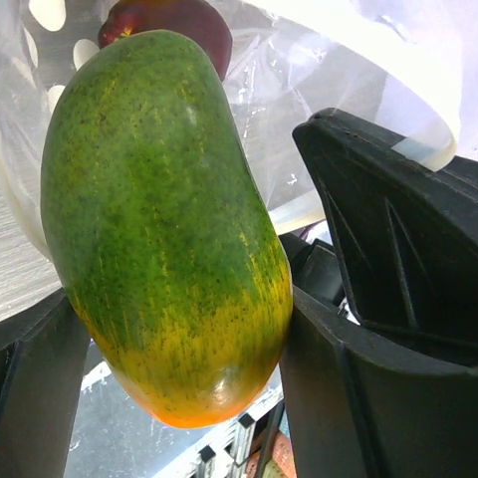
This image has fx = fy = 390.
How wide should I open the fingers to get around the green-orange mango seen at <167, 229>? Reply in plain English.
Width-wise, the green-orange mango seen at <167, 229> comes in at 5.9 centimeters.
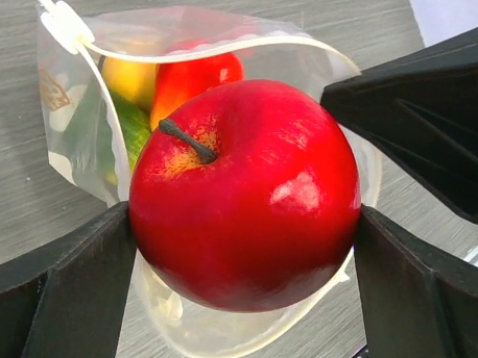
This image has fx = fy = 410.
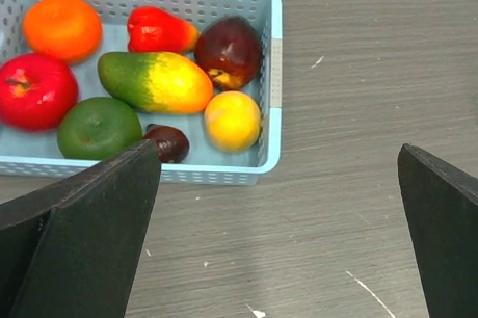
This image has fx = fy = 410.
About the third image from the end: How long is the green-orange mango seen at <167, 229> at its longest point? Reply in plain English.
At its longest, the green-orange mango seen at <167, 229> measures roughly 10.5 centimeters.
